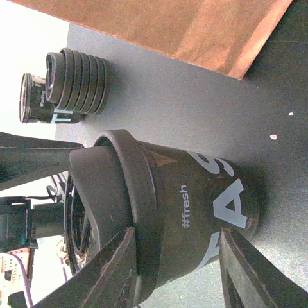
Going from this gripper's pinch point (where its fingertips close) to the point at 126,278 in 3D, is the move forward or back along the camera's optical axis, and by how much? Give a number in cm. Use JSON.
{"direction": "back", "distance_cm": 3.3}

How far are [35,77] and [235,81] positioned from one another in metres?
0.359

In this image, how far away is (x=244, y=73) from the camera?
0.558ft

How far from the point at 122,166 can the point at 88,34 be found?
0.456 metres

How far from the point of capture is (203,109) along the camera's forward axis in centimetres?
20.9

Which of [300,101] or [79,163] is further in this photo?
[300,101]

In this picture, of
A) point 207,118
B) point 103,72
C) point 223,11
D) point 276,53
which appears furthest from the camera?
point 103,72

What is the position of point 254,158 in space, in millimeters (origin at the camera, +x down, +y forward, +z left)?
(3, 165, -68)

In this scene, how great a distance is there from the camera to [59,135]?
0.643 metres

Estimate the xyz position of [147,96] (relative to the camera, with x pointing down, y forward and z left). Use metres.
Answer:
(-0.066, 0.287, 0.007)

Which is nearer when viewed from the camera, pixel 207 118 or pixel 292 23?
pixel 292 23

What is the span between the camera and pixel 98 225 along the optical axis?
0.306ft

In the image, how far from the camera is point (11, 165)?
152mm

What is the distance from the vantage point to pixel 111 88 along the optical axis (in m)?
0.374

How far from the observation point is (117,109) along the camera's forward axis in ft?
1.160

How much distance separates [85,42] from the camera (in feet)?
1.603

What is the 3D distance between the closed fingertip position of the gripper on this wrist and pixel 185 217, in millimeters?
14

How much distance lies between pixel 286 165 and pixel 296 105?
0.036m

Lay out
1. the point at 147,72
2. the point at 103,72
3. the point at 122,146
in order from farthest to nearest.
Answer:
1. the point at 103,72
2. the point at 147,72
3. the point at 122,146

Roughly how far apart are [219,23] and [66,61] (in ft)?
0.884

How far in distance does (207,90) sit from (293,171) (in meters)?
0.097

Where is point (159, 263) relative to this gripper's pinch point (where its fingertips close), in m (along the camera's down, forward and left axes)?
(0.008, 0.001, 0.008)

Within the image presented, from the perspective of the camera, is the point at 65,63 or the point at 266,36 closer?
the point at 266,36

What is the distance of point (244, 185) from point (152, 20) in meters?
0.106

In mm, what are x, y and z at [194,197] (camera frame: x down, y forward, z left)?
(20, 113, -18)

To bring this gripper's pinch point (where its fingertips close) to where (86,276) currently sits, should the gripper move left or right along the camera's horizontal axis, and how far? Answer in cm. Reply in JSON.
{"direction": "left", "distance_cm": 2.6}

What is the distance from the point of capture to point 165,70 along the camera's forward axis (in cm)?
25.8
